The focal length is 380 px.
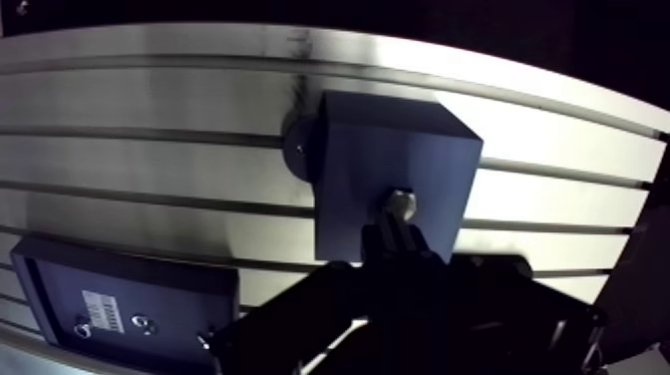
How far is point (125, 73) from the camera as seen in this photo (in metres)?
0.22

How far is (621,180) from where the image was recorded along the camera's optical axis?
0.27 m

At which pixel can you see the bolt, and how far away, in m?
(401,204), 0.178 m

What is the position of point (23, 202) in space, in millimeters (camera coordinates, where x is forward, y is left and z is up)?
(259, 258, -10)

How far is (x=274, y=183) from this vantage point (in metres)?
0.26

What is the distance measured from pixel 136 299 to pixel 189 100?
0.18 metres

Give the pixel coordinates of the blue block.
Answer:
(384,140)

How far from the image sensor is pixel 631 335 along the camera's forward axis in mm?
1873

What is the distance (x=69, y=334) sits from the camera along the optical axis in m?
0.32

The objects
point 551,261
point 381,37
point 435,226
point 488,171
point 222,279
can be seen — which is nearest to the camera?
point 435,226

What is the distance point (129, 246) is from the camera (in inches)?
10.97

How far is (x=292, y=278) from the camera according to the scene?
0.29 m

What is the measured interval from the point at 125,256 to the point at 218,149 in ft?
0.42

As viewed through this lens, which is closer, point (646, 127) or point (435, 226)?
point (435, 226)

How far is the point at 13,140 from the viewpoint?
9.12 inches

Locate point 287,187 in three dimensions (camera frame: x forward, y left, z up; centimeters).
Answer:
(25.7, 2.2, 0.2)

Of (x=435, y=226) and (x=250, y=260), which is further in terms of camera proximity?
(x=250, y=260)

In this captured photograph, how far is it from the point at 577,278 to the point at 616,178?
4.28 inches

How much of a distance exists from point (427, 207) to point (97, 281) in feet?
0.92
